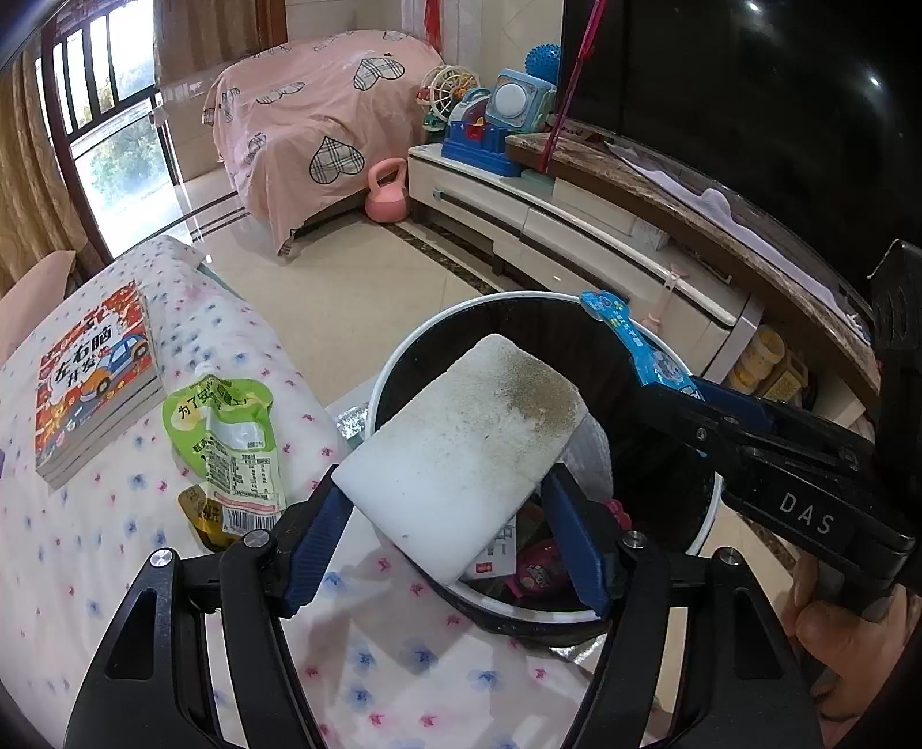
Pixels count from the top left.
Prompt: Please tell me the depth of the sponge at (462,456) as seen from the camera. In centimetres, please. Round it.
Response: 10 cm.

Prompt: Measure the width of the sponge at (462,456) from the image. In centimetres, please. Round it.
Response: 5 cm.

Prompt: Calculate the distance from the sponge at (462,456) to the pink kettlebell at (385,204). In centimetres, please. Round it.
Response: 134 cm.

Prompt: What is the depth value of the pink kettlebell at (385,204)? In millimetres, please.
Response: 1226 mm.

